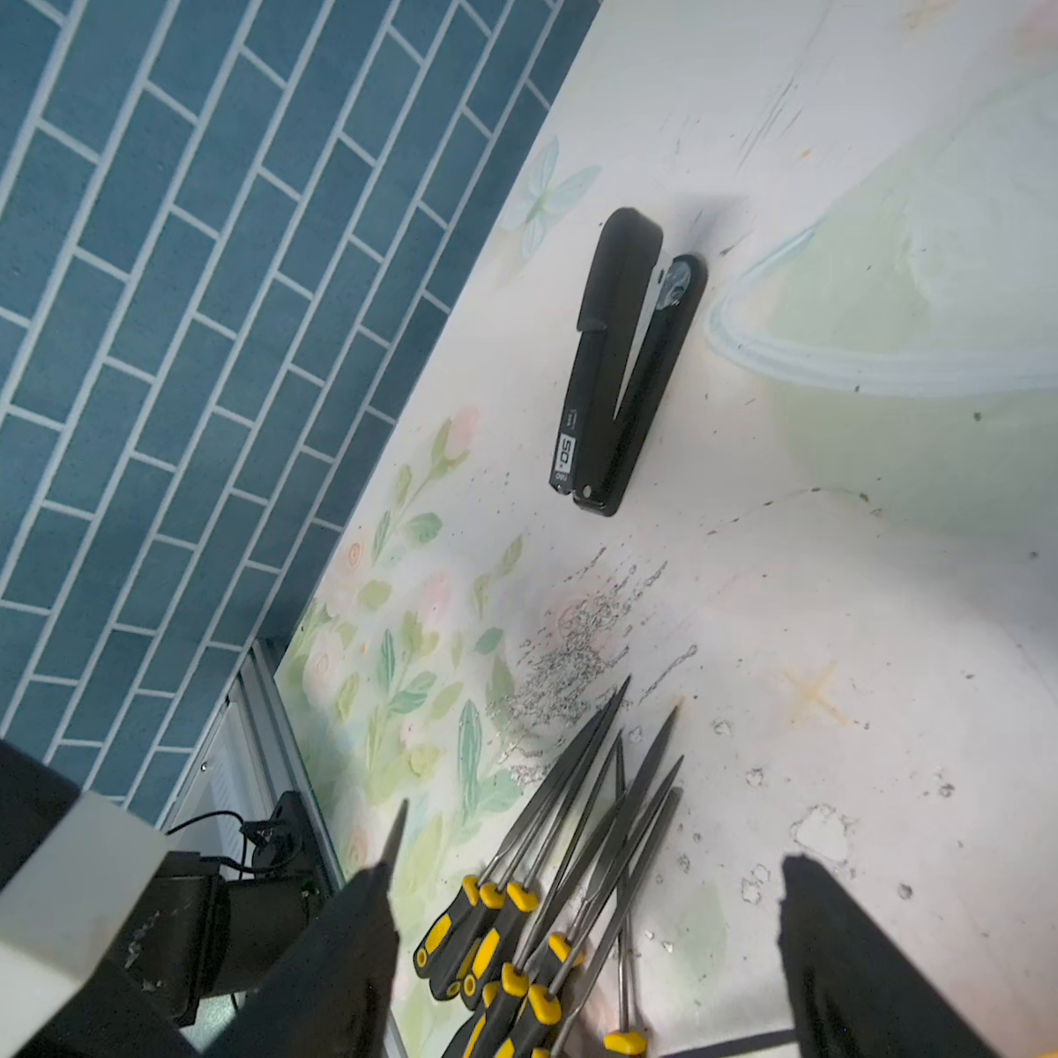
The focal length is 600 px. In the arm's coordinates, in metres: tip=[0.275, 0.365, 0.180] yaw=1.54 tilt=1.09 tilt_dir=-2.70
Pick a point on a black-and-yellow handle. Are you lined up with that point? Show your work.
Black-and-yellow handle: at (465, 897)
Where the gripper would land, going straight down: (884, 870)
Gap right in the image ≈ -0.213 m
Gap up in the image ≈ -0.018 m
Image right, in the arm's axes = (cos(yaw), sin(yaw)) = (cos(1.54), sin(1.54)) = (0.031, 1.000)
Image up, in the arm's axes = (-sin(yaw), cos(yaw)) = (-1.000, 0.031)
Move = gap right × image right + gap up × image up = -0.213 × (0.031, 1.000) + (-0.018) × (-1.000, 0.031) = (0.011, -0.214) m
New position = tip + move = (0.275, 0.365) + (0.011, -0.214) = (0.286, 0.151) m
Distance to move = √(0.011² + (-0.214)²) = 0.214 m
Lined up (within 0.02 m)? 0.214 ≥ 0.02, so no
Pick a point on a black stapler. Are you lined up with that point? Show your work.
Black stapler: at (606, 416)
Where the gripper would land, going straight down: (884, 870)
Gap right in the image ≈ -0.092 m
Gap up in the image ≈ 0.206 m
Image right, in the arm's axes = (cos(yaw), sin(yaw)) = (cos(1.54), sin(1.54)) = (0.031, 1.000)
Image up, in the arm's axes = (-sin(yaw), cos(yaw)) = (-1.000, 0.031)
Move = gap right × image right + gap up × image up = -0.092 × (0.031, 1.000) + 0.206 × (-1.000, 0.031) = (-0.209, -0.086) m
New position = tip + move = (0.275, 0.365) + (-0.209, -0.086) = (0.066, 0.279) m
Distance to move = √((-0.209)² + (-0.086)²) = 0.226 m
Lined up (within 0.02 m)? 0.226 ≥ 0.02, so no
